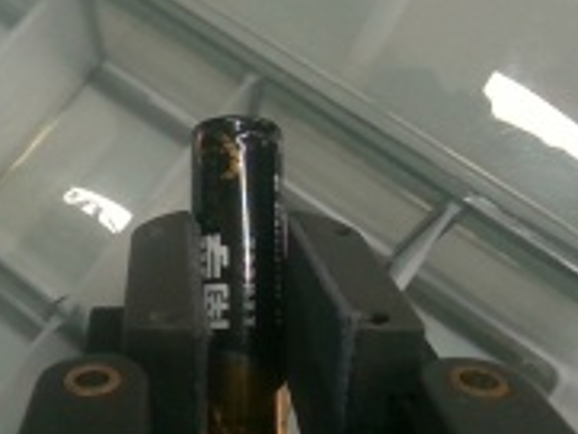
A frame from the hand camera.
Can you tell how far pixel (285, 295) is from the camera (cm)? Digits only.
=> 9.4
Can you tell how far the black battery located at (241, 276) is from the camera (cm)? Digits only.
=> 9.0
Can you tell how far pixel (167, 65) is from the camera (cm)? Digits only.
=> 17.7
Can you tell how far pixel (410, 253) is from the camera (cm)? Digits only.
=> 15.0
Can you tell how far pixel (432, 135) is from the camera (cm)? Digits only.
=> 18.9
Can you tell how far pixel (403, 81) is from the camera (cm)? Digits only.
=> 19.4
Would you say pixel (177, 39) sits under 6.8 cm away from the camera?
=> No.
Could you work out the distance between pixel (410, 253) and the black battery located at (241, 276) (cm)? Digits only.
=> 6.7
